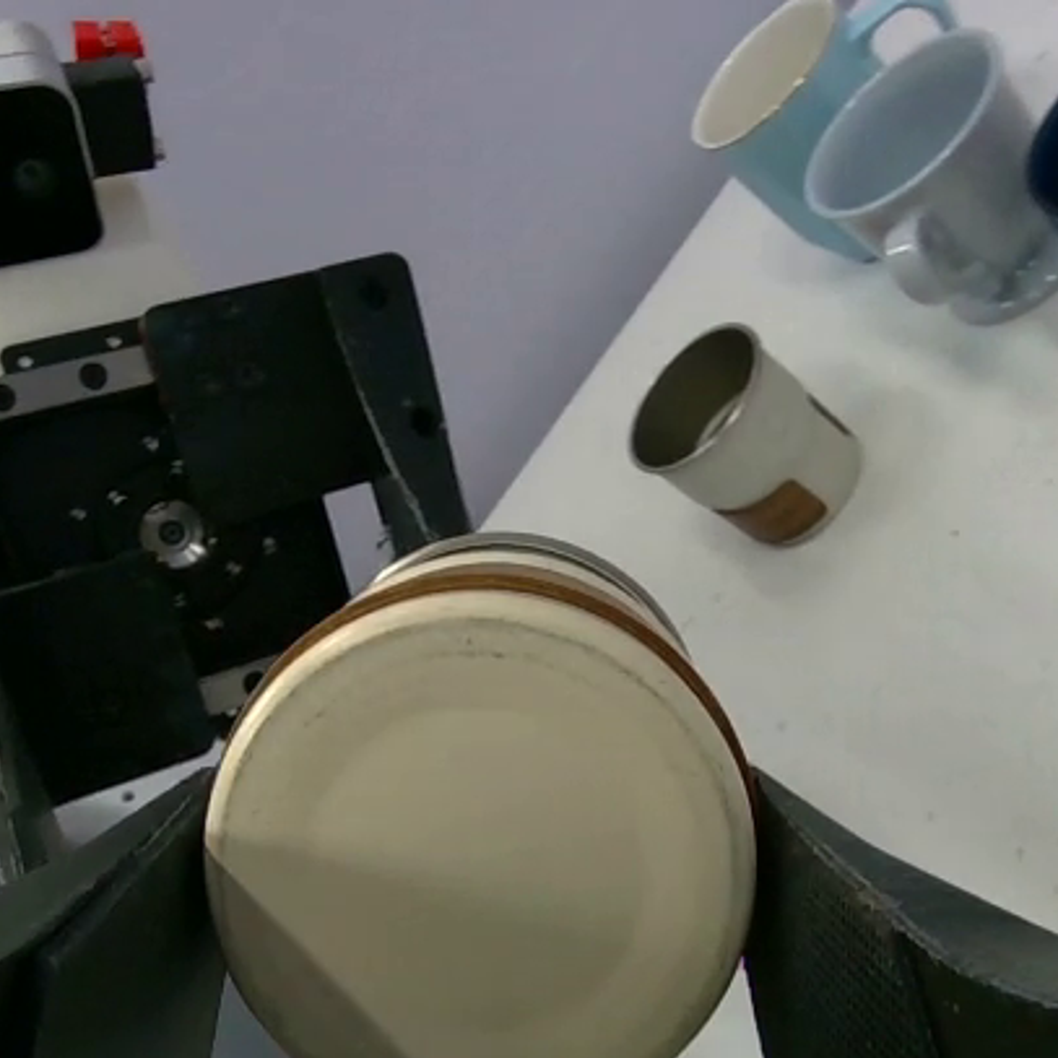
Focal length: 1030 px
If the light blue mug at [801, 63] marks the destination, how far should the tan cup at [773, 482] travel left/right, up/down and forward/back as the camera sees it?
0.017 metres to the right, 0.195 metres up and 0.011 metres forward
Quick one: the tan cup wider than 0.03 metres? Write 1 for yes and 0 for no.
1
